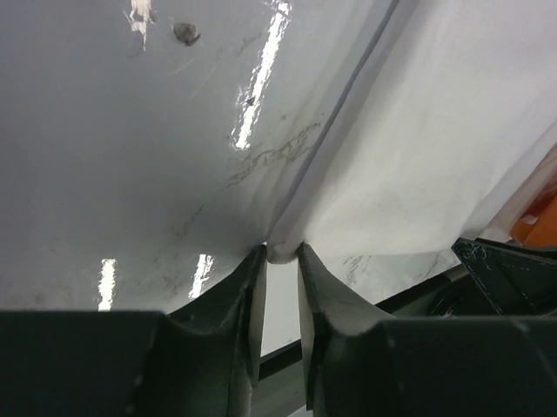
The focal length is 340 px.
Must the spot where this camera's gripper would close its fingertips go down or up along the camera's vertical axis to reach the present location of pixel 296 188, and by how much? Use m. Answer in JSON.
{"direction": "up", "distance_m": 0.027}

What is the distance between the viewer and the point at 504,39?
14.5 cm

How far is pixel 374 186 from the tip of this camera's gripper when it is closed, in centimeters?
5.2

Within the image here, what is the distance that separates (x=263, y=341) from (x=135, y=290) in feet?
0.380

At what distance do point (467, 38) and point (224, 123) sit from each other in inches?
4.05

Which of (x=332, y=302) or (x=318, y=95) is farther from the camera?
(x=318, y=95)

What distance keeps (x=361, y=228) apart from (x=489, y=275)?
0.614 feet

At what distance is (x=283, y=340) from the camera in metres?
0.232

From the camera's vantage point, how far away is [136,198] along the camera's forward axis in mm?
98

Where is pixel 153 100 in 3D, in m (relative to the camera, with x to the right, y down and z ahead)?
(-0.032, -0.027, 0.084)

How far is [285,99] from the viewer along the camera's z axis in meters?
0.108

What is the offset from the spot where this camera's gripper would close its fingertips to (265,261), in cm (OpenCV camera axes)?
(-0.6, 0.3, -0.7)

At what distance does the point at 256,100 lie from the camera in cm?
10.2

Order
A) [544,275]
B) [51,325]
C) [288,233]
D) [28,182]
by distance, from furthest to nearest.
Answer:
[544,275] > [288,233] > [28,182] > [51,325]

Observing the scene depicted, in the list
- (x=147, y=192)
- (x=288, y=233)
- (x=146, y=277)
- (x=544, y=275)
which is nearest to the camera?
(x=147, y=192)

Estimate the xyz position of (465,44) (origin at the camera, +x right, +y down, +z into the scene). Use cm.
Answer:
(7.1, -6.5, 13.3)

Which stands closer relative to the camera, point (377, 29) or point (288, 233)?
point (377, 29)

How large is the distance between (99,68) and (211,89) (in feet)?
0.091

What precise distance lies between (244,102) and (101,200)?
0.048 meters

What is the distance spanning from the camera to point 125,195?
0.095 m

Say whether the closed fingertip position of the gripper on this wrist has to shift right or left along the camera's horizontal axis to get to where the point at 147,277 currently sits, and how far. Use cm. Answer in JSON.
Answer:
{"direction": "left", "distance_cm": 4.6}

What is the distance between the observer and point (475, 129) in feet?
0.583

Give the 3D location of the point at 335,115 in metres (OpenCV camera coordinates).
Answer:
(0.019, -0.035, 0.127)

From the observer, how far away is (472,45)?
13.6cm

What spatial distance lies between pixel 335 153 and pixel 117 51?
0.081 meters

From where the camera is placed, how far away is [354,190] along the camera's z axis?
0.484 ft
